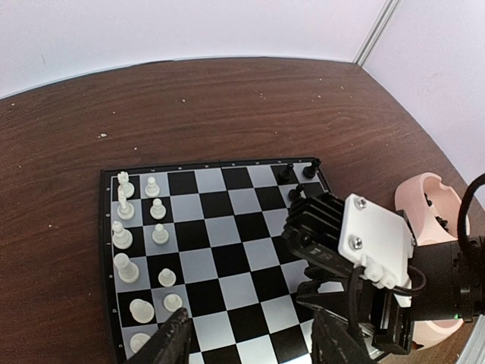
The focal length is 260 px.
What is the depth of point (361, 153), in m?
0.42
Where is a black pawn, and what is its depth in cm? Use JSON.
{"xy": [308, 171], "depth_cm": 32.7}
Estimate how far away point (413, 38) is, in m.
0.56
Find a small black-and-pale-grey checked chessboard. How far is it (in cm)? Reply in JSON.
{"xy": [239, 276], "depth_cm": 23.3}
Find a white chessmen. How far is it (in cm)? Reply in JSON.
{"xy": [129, 272], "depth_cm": 19.4}
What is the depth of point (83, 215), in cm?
23.7
